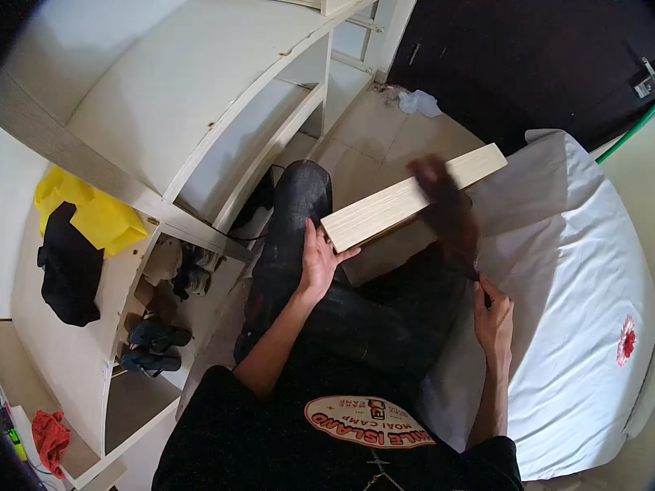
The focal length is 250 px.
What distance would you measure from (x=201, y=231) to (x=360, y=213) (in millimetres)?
298

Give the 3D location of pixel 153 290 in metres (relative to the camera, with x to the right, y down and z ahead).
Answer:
(-0.560, 0.140, 0.657)

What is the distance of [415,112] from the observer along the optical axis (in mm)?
1001

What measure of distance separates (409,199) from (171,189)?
0.385 metres

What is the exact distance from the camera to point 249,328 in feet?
1.398

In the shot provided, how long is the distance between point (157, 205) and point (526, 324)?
65.1 cm

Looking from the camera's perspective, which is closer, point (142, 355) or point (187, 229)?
point (187, 229)

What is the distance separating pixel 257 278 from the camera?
0.442 meters

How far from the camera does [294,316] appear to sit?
1.227ft

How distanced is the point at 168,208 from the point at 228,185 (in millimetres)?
262

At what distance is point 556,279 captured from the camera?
0.342 metres

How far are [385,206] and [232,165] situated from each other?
1.237 feet

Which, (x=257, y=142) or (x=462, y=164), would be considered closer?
(x=462, y=164)

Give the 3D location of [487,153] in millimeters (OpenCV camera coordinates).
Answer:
(359, -212, 459)

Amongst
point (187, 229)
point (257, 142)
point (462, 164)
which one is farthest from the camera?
point (257, 142)

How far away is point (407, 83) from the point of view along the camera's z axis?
1014 mm

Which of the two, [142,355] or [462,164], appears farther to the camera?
[142,355]

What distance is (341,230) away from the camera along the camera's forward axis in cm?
41.4

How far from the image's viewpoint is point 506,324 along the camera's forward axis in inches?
11.47

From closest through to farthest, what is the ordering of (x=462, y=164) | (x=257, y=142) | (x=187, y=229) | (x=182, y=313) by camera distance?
(x=187, y=229) → (x=462, y=164) → (x=257, y=142) → (x=182, y=313)

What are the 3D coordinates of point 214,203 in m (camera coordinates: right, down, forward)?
(-0.266, -0.098, 0.546)

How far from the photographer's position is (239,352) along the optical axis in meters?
0.417

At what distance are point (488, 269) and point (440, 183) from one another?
27.9cm
